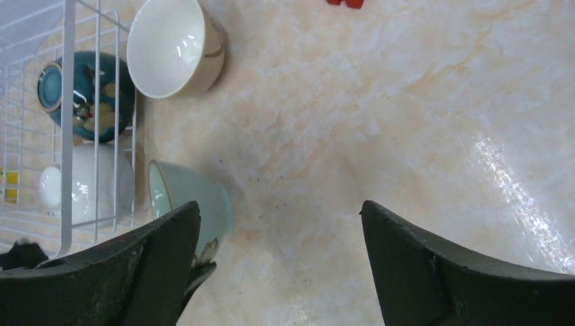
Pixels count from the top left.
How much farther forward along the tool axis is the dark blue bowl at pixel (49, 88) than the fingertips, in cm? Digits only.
22
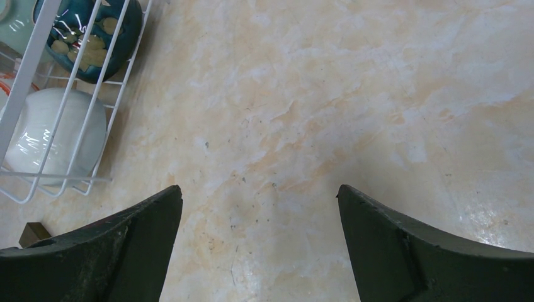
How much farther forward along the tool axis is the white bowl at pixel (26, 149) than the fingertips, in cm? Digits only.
9
